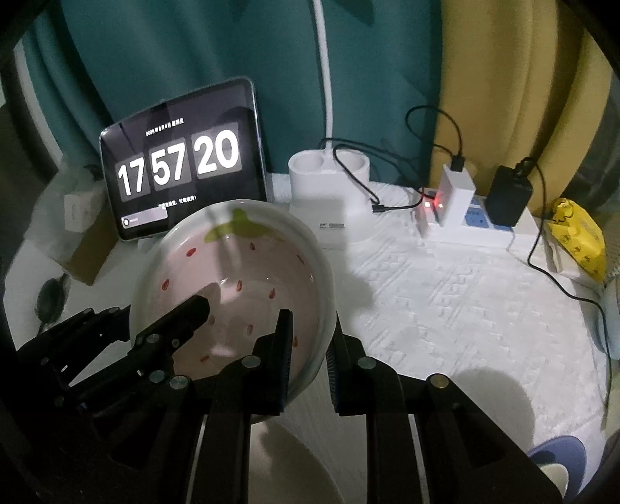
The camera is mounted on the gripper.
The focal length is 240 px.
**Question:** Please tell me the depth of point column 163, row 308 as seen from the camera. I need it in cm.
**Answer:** ~13.2 cm

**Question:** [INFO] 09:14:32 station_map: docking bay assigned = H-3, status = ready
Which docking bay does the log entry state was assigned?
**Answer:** The log entry states that docking bay H-3 was assigned.

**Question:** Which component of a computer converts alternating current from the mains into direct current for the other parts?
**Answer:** The power supply unit

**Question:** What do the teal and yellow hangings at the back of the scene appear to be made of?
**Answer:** They appear to be made of fabric.

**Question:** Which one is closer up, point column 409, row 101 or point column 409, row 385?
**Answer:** point column 409, row 385

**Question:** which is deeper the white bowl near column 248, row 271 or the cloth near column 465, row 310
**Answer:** the cloth

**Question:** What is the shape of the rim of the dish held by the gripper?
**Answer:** Round

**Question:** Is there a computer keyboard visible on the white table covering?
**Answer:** No, there is no computer keyboard visible on the table covering.

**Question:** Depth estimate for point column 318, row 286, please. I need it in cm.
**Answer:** ~10.5 cm

